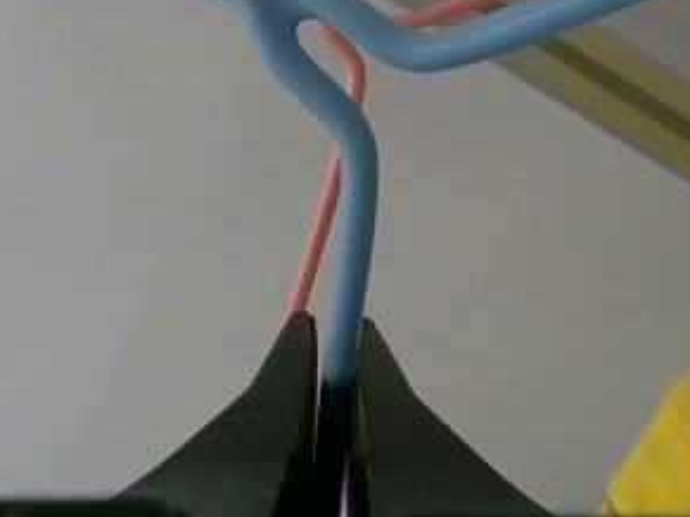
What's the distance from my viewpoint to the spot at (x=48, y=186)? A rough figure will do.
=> 53 centimeters
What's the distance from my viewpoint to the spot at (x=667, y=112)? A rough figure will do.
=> 43 centimeters
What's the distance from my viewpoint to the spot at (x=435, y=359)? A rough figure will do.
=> 56 centimeters
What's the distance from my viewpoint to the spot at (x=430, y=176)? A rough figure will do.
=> 52 centimeters
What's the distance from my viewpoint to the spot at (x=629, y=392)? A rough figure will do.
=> 56 centimeters
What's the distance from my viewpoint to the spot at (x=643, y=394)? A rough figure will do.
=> 56 centimeters
